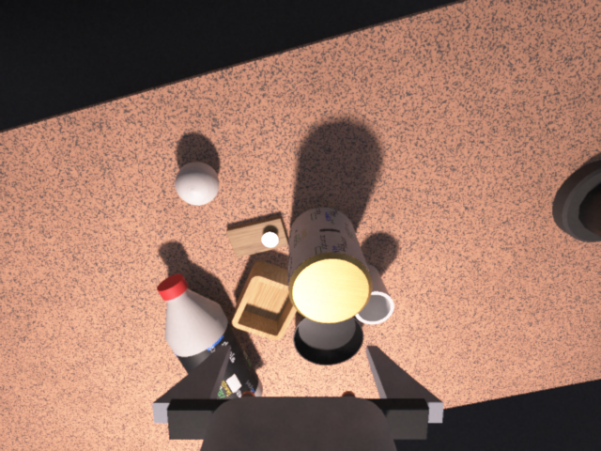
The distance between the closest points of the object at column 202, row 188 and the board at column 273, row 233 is 43 mm.
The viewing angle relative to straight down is 25 deg.
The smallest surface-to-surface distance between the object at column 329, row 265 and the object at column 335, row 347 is 50 mm.
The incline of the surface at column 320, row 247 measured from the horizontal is 90 deg.
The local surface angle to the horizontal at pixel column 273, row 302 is 0 deg.
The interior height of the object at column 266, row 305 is 27 mm.
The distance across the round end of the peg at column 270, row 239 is 18 mm.
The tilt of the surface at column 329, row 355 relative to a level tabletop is 69 deg.
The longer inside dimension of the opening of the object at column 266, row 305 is 65 mm.
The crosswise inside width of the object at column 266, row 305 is 50 mm.
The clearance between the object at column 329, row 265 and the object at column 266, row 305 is 20 mm.
